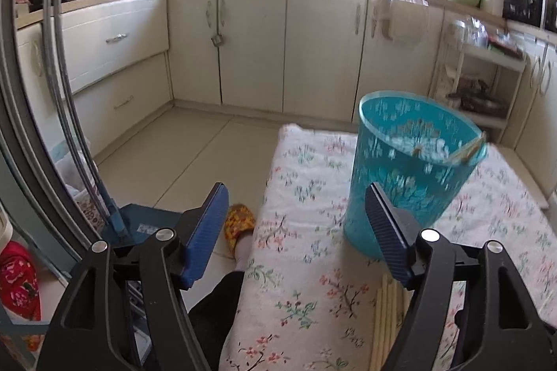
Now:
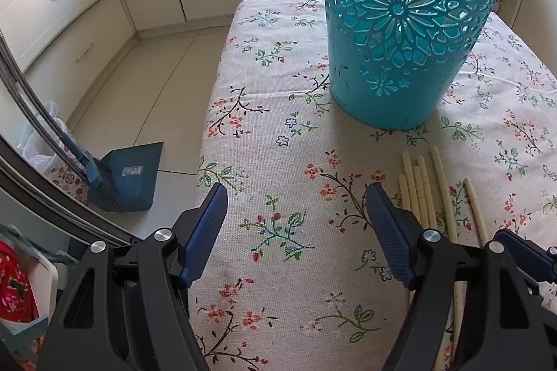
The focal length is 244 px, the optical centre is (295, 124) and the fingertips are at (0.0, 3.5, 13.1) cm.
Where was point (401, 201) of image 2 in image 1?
[375, 305]
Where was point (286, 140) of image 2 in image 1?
[310, 259]
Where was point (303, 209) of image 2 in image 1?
[315, 301]
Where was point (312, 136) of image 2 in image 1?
[327, 258]
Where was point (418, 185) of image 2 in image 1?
[388, 295]
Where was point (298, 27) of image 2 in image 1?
[328, 169]
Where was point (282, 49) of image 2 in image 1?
[314, 188]
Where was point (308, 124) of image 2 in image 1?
[325, 249]
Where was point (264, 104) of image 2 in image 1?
[298, 232]
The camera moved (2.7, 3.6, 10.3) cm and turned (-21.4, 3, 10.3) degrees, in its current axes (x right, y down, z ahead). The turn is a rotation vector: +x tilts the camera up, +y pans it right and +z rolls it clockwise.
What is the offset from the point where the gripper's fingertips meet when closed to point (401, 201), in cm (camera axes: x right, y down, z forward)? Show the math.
Match in image 1: (375, 305)
Lens distortion: too large to triangulate
Estimated depth: about 14.1 cm
Right of the camera: about 6.8 cm
Down from the camera: about 5.0 cm
From the fingertips = (right, down, depth) - fingertips = (6.8, 5.0, 14.1) - (0.0, 3.5, 13.1) = (6.8, 1.5, 1.0) cm
Between the fingers? no
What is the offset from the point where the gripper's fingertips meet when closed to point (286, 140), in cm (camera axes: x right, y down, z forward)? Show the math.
Match in image 1: (310, 259)
Lens distortion: too large to triangulate
Estimated depth: about 17.4 cm
Right of the camera = (x - centre x) * depth / focal length = (286 - 295) * 17.4 / 244 = -0.6 cm
Down from the camera = (y - centre y) * depth / focal length = (140 - 124) * 17.4 / 244 = 1.1 cm
From the fingertips = (right, down, depth) - fingertips = (-0.6, 1.1, 17.4) - (0.0, 3.5, 13.1) = (-0.6, -2.4, 4.3) cm
Between the fingers? no
